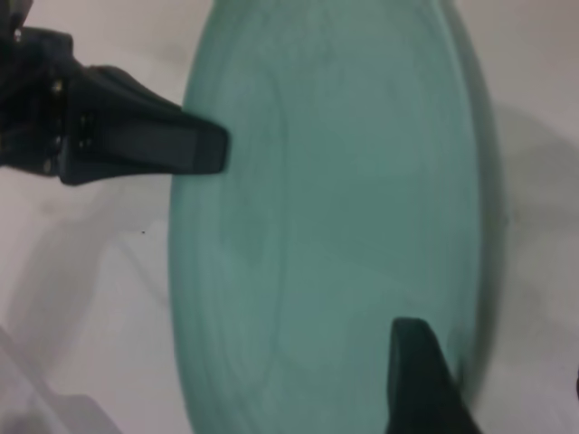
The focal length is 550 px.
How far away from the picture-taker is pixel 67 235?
54.9 cm

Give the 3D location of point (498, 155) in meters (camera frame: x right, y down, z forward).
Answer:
(0.115, -0.036, 0.298)

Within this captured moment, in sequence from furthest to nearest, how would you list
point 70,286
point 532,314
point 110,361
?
point 70,286, point 110,361, point 532,314

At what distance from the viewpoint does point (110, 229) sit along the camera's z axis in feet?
1.66

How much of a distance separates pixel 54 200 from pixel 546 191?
1.583ft

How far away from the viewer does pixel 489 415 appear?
0.27 meters

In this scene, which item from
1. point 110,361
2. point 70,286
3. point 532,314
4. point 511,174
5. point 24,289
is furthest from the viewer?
point 24,289

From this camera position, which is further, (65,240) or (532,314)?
(65,240)

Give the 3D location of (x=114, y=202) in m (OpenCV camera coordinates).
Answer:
(-0.159, -0.018, 0.515)

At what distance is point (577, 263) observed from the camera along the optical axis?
260 mm

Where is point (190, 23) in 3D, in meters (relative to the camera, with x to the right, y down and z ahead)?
(-0.082, -0.174, 0.485)

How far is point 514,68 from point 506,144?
45 millimetres

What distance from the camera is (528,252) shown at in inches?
10.85

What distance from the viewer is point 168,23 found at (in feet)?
1.66

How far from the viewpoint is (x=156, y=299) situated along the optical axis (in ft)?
1.44

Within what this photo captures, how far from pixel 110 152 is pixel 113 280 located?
24.1 centimetres

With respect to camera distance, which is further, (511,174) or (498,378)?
(511,174)

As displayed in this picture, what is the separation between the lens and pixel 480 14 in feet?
1.08

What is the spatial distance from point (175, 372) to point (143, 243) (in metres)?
0.12

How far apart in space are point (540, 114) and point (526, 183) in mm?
39

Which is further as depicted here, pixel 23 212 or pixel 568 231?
pixel 23 212

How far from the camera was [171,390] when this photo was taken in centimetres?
40.2

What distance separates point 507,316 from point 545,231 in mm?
46
